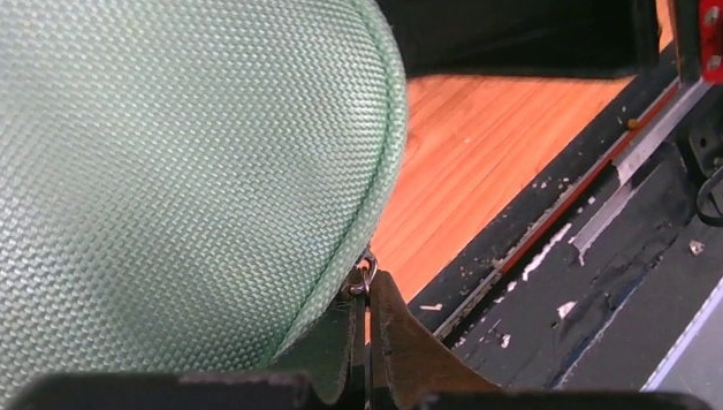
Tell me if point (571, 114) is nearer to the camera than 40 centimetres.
Yes.
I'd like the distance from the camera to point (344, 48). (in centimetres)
10.0 centimetres.
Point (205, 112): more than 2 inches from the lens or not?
Yes.
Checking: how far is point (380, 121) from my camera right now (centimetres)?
10.2 centimetres.
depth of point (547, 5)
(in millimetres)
107 millimetres.
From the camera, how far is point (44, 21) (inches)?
3.3 inches.
